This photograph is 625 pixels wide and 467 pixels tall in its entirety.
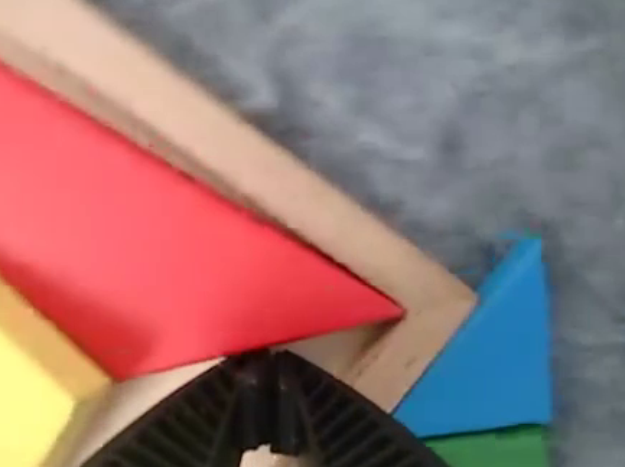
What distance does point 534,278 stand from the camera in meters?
0.111

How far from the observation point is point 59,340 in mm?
114

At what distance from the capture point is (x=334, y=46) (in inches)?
4.41

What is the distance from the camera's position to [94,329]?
0.114 metres

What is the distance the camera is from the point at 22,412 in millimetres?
110

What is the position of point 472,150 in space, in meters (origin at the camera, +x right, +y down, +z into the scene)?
(0.028, -0.014, 0.115)

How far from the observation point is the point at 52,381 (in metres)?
0.108

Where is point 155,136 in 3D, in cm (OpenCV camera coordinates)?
(-2.7, -1.6, 11.1)

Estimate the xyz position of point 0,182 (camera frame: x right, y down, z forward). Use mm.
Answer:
(-52, -8, 109)

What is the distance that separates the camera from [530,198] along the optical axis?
0.385 ft

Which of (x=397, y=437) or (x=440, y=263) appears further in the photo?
(x=440, y=263)

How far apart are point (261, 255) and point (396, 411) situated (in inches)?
1.48

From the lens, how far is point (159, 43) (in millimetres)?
112

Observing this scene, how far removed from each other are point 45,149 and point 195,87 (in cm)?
2.7

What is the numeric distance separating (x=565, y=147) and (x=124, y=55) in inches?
2.97

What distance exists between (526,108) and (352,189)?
33 millimetres

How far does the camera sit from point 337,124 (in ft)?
0.375

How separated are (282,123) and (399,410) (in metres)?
0.055

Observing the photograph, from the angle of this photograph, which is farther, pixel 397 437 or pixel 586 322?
pixel 586 322

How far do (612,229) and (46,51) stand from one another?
10.1cm
